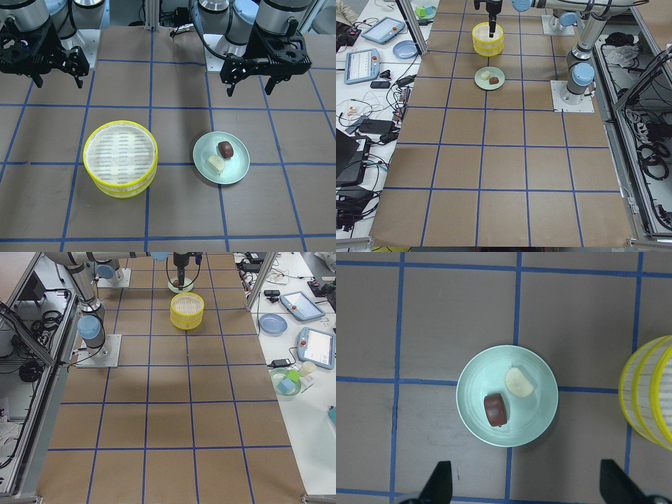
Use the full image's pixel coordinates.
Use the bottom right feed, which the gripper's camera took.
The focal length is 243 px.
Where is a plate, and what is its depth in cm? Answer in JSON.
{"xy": [483, 378], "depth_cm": 50.0}
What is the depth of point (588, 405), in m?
0.498
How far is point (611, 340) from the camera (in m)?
0.496
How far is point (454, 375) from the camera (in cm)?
50.4
